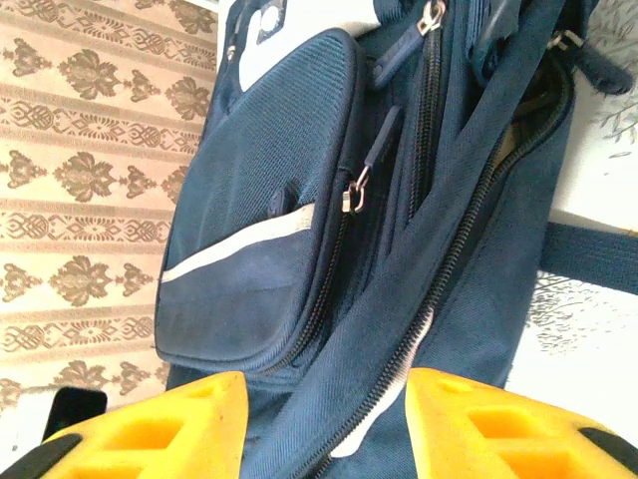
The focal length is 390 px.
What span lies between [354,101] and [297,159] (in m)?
0.033

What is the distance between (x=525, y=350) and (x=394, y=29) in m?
0.169

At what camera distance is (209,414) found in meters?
0.069

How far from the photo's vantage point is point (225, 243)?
195mm

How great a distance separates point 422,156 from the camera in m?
0.137

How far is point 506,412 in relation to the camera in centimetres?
7.1

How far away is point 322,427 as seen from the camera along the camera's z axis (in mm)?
120

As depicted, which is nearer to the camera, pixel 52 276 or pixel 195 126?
pixel 52 276

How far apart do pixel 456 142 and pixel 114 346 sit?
0.567m

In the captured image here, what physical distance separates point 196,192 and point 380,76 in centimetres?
14.8

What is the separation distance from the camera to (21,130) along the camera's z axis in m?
0.487

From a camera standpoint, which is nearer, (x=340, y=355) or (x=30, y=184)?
(x=340, y=355)

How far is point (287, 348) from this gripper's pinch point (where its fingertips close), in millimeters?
49

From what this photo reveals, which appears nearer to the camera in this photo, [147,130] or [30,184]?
[30,184]

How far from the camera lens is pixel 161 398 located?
0.076 meters

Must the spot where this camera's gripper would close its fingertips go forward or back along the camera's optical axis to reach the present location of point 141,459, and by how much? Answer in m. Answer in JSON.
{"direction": "back", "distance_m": 0.035}

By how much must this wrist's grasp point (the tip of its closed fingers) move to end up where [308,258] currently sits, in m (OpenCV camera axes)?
(-0.006, -0.029, 0.039)

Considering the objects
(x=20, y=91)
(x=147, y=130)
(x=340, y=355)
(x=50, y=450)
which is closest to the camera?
(x=50, y=450)

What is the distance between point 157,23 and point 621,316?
0.670 m

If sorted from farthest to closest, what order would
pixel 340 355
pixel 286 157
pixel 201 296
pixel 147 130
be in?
pixel 147 130, pixel 201 296, pixel 286 157, pixel 340 355

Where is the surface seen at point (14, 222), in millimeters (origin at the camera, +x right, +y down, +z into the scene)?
(-385, -21, 482)

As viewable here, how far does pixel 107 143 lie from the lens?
1.785ft

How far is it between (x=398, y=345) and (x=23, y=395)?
210mm

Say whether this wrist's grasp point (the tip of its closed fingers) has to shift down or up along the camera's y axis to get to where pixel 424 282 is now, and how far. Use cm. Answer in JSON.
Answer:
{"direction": "up", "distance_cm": 2.2}

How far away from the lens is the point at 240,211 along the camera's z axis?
191mm

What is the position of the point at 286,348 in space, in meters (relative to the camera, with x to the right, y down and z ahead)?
(-0.013, 0.039, 0.140)

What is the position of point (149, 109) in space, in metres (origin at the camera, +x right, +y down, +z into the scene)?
(-0.259, -0.194, 0.578)
